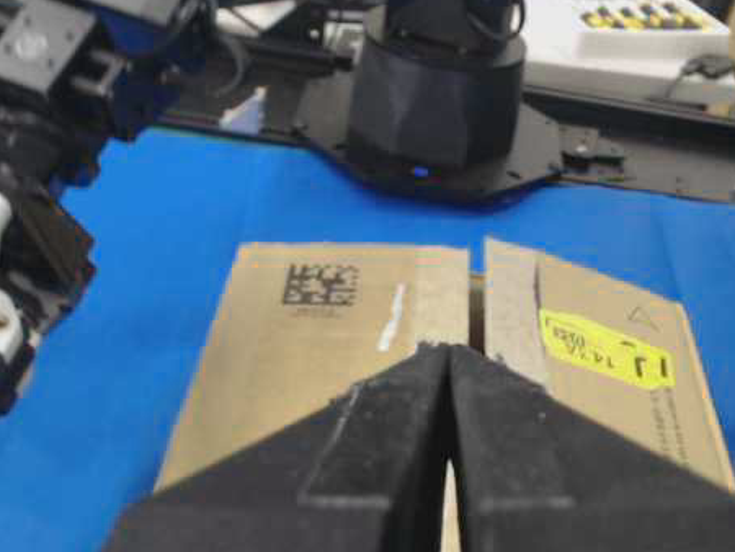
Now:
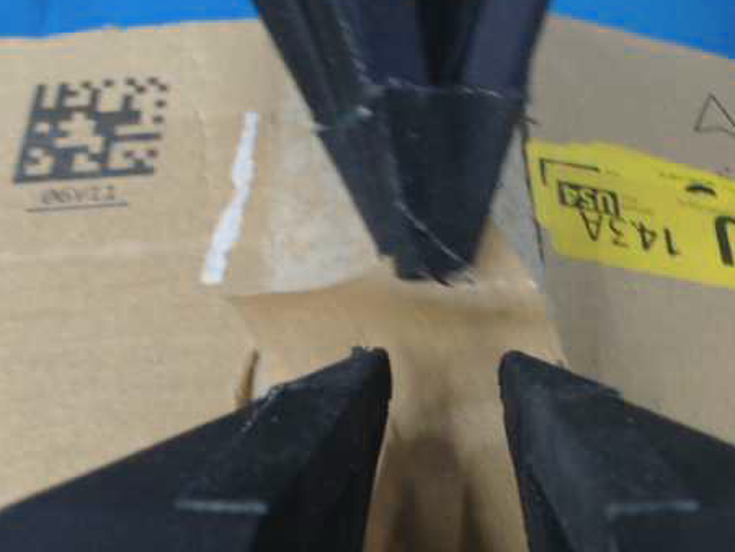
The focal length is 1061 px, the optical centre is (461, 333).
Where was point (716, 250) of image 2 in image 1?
[633, 370]
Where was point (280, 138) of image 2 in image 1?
[415, 295]
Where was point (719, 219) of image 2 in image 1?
[636, 358]
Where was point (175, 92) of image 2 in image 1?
[362, 272]
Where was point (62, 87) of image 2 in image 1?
[304, 266]
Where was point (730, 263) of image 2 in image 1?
[640, 376]
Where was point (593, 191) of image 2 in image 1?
[572, 334]
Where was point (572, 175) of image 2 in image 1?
[562, 326]
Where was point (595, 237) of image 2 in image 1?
[571, 353]
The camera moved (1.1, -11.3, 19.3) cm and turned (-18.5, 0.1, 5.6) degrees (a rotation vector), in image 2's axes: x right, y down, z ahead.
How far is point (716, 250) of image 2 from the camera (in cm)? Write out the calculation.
Match in image 1: (633, 370)
Lens distortion: small
Corrected for the turn = (633, 370) rotated by (18.5, -0.1, -5.6) degrees = (624, 1)
Disparity in y = 1 - 250 = -249 px
Pixels from centre = 1 - 333 = -332 px
Depth = (focal length * move down - pixels from centre * move ahead) / disparity = (1061 * (-11.3) - (-332) * 19.3) / (-249) = (-11989.3 - (-6407.6)) / (-249) = -5581.7 / (-249) = 22.4 cm
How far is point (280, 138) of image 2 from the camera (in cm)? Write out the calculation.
Match in image 1: (415, 295)
Lens distortion: small
Corrected for the turn = (415, 295) rotated by (18.5, -0.1, -5.6) degrees = (389, -59)
Disparity in y = -59 - 138 = -197 px
Pixels from centre = -59 - 333 = -392 px
Depth = (focal length * move down - pixels from centre * move ahead) / disparity = (1061 * (-11.3) - (-392) * 19.3) / (-197) = (-11989.3 - (-7565.6)) / (-197) = -4423.7 / (-197) = 22.5 cm
